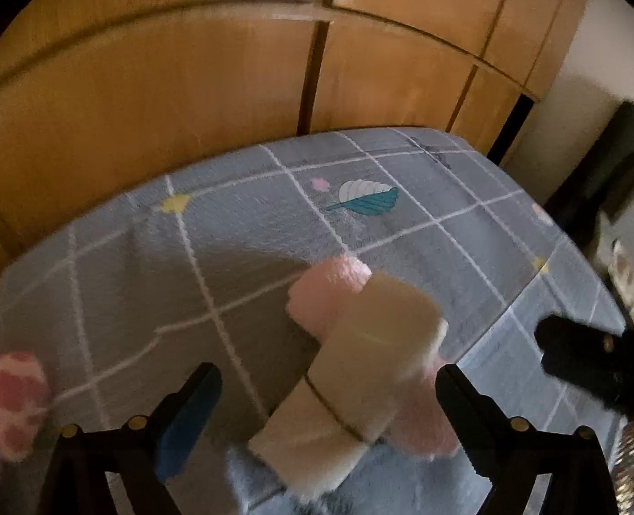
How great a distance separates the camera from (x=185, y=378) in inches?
5.24

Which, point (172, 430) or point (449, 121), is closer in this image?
point (172, 430)

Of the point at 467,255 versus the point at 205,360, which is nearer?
the point at 205,360

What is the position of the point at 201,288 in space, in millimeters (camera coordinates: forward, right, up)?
(171, -77, -19)

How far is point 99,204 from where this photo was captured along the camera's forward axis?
0.728 feet

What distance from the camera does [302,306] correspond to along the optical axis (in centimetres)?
14.8

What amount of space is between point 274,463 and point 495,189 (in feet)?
1.404

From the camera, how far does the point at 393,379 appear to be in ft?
0.347

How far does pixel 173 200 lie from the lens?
215mm

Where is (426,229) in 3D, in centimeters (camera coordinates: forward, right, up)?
(24.7, 10.4, 2.8)

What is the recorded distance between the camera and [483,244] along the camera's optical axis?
0.823 ft

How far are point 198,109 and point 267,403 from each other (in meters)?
0.276

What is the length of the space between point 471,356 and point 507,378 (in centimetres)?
4.0

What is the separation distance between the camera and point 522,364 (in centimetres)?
16.8

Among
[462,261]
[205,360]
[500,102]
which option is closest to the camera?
[205,360]

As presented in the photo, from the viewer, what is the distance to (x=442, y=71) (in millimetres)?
385

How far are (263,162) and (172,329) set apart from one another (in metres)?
0.188

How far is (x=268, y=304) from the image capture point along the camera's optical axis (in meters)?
0.173

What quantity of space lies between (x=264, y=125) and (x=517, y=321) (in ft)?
1.132

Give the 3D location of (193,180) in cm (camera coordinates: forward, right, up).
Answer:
(23.7, -11.7, 7.5)

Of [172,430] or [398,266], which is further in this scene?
[398,266]

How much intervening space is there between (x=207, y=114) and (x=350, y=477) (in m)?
0.334

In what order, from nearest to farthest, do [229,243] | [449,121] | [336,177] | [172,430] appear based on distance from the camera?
[172,430]
[229,243]
[336,177]
[449,121]
